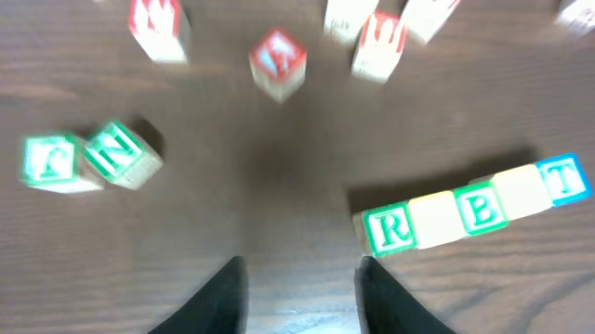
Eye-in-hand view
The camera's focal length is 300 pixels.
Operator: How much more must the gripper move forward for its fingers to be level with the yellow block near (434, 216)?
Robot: 8.4 centimeters
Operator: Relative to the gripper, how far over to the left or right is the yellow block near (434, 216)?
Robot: 8.4 centimeters to the right
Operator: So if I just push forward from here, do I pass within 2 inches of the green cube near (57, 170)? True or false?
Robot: False
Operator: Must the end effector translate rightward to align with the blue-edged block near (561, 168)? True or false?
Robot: True
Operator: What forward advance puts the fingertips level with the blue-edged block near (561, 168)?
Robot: 10.6 centimeters
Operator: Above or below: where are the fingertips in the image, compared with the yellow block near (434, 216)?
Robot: Below
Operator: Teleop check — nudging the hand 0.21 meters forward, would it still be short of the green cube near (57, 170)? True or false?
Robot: False
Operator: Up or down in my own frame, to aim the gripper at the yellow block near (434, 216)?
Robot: Down
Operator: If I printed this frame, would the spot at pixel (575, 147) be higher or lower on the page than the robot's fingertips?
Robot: Higher
